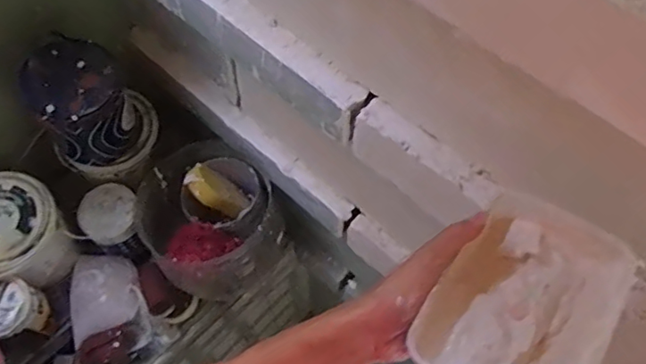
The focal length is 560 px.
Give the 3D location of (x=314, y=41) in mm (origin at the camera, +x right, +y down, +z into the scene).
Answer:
(-10, -171, 686)

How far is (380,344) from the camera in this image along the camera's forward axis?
404 millimetres

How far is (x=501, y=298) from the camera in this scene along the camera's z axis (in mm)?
427

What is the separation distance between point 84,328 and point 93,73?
1.486ft

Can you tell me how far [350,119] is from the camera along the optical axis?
0.67 meters

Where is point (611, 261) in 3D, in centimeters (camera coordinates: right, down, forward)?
(22.0, 6.1, 42.8)

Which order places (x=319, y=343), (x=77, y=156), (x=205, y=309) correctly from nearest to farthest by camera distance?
1. (x=319, y=343)
2. (x=77, y=156)
3. (x=205, y=309)

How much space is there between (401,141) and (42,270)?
28.81 inches

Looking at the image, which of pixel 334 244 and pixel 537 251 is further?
pixel 334 244

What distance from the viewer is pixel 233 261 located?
0.92 meters

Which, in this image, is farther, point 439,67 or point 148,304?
point 148,304

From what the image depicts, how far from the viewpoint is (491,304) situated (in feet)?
1.38

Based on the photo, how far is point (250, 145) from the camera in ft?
3.19

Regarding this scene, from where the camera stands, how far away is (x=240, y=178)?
1.00 meters

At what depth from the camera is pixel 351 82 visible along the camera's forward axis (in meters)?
0.66

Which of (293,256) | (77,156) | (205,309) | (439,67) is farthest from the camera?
(293,256)

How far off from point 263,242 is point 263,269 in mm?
68

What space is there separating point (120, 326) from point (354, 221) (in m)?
0.47

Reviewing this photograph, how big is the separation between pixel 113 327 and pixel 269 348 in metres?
0.69

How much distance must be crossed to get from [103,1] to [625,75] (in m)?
0.91

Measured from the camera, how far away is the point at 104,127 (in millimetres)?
902

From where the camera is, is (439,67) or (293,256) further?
(293,256)

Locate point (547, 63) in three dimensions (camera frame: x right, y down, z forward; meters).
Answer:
(0.165, -0.087, 0.414)
